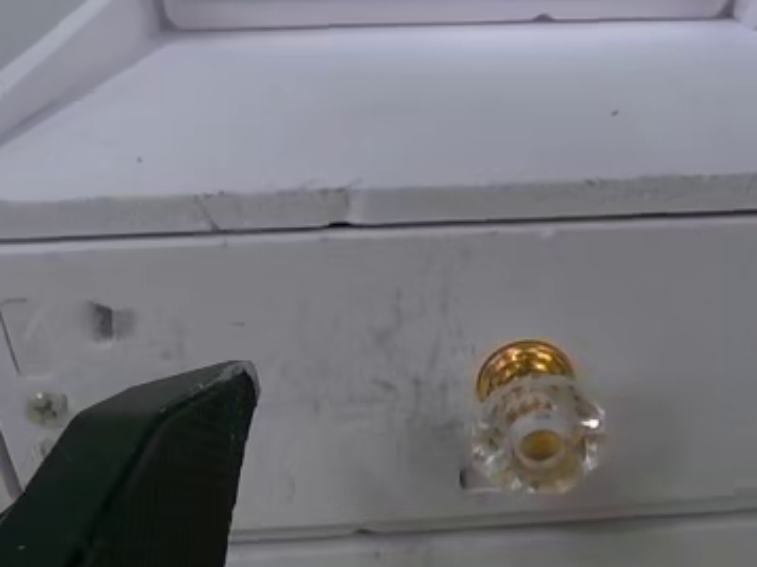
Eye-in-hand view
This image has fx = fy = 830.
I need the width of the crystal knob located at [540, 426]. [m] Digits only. 0.019
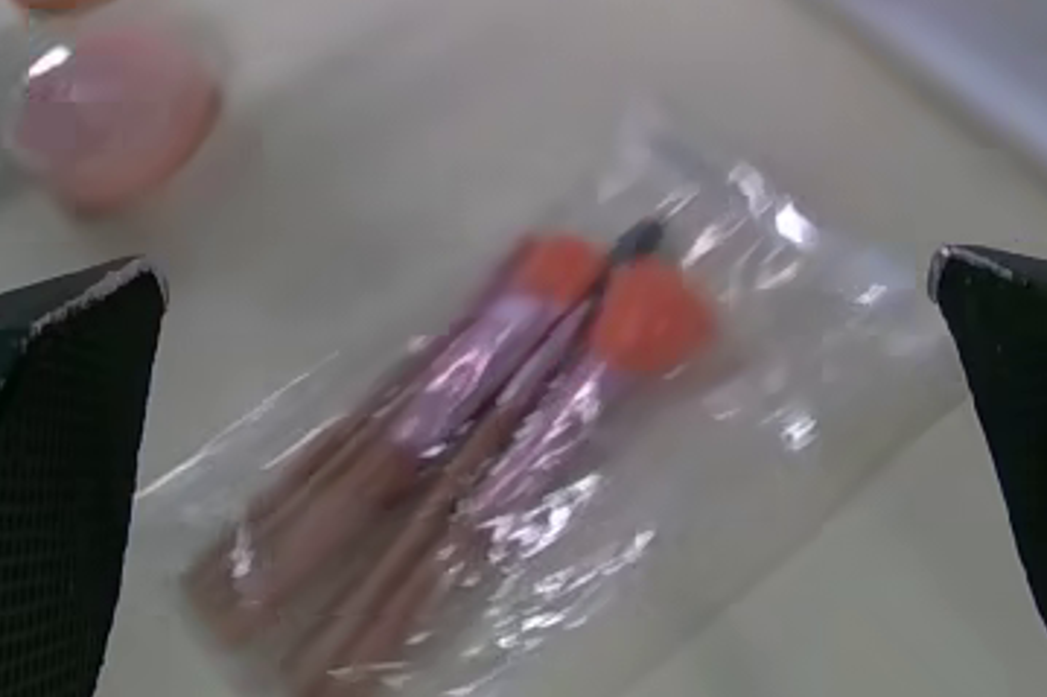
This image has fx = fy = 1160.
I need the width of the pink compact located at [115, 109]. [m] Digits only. 0.049
